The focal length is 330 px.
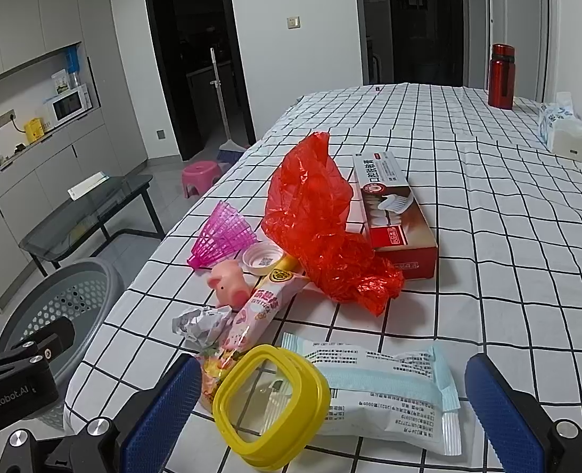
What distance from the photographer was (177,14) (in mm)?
2482

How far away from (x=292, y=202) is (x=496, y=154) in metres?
0.397

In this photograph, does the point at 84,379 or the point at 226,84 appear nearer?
the point at 84,379

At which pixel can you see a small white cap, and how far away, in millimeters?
(261, 257), 318 millimeters

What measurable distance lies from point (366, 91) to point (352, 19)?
140.9cm

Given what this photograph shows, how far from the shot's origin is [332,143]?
551mm

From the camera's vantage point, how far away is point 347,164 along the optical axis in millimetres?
469

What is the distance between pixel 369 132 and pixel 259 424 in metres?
0.526

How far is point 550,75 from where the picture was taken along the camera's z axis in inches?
35.39

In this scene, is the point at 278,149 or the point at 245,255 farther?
the point at 278,149

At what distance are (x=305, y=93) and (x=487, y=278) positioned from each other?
234.7cm

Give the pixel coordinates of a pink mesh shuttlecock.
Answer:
(220,236)

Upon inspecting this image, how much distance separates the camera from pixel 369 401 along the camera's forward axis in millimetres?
152

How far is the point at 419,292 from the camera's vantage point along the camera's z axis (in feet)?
0.812

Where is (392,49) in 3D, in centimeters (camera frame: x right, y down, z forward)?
(98.6, -200.4, 294.0)

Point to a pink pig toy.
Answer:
(228, 284)

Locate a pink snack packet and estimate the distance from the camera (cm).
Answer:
(260,310), 23.1 cm

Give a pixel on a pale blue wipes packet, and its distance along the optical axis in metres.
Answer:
(385, 398), 0.153 metres

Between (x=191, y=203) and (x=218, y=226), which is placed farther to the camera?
(x=191, y=203)

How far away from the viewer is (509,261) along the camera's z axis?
25.5 centimetres

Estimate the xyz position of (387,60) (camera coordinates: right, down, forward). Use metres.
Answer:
(0.939, -1.888, 3.001)

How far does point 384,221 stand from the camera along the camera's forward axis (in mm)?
274
